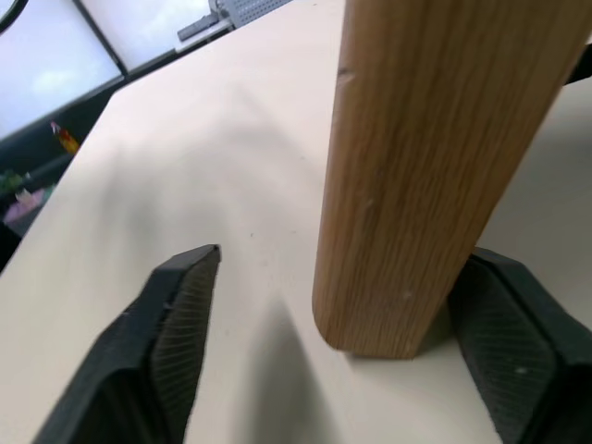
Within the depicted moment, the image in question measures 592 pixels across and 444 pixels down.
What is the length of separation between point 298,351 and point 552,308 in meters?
0.07

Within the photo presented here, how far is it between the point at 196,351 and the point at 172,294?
18mm

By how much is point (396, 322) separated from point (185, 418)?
0.162 feet

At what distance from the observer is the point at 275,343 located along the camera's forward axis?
110mm

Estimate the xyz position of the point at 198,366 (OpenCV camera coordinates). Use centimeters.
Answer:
(-2.1, 3.2, 8.1)

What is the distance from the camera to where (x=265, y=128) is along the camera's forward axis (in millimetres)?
236

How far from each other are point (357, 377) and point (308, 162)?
0.371 feet

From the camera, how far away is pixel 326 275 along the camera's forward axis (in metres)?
0.08

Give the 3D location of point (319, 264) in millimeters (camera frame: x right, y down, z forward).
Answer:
(6, 10, 82)

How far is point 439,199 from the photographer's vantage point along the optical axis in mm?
63

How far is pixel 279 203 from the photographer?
0.543 feet

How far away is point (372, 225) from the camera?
67 mm

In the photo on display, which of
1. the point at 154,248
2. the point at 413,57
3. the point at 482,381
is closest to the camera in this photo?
the point at 413,57

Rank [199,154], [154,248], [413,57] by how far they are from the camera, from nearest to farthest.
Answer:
[413,57], [154,248], [199,154]

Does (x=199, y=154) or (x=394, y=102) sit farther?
(x=199, y=154)

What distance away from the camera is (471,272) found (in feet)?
0.26

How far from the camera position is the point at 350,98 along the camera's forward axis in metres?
0.06

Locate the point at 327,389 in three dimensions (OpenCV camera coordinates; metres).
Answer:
(0.010, 0.044, 0.095)

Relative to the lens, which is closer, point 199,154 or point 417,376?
point 417,376

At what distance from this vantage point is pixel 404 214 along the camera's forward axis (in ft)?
0.21

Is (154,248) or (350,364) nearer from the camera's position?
(350,364)
